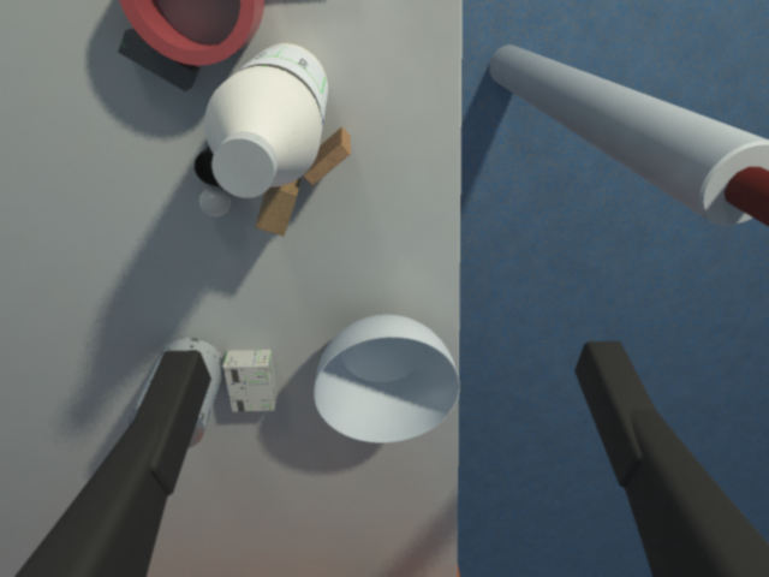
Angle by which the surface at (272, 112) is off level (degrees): 64
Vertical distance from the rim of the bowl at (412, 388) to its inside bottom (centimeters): 7
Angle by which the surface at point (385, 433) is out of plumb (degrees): 3
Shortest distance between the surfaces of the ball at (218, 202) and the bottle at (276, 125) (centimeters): 8
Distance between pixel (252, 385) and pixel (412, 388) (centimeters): 20
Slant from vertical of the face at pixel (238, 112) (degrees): 26
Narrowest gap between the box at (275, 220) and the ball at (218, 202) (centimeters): 3
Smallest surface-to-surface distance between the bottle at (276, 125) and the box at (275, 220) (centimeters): 3
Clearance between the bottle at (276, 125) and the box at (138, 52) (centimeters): 4
